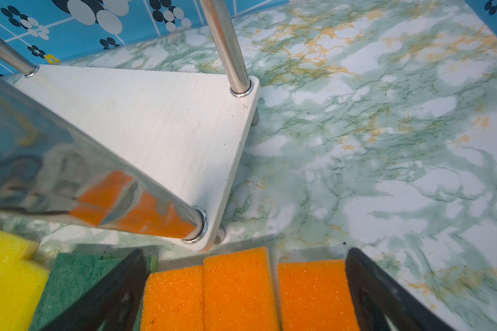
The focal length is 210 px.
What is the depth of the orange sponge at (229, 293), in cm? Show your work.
True size ≈ 6.8 cm
Edges: (204, 297), (272, 288)
Size in pixels = √((272 − 204)² + (297 − 288)²) = 69 px
Distance = focal length × true size / size in pixels = 210 × 6.8 / 69 = 20.7 cm
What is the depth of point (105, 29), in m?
0.520
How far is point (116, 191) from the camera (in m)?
0.103
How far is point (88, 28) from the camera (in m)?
0.516
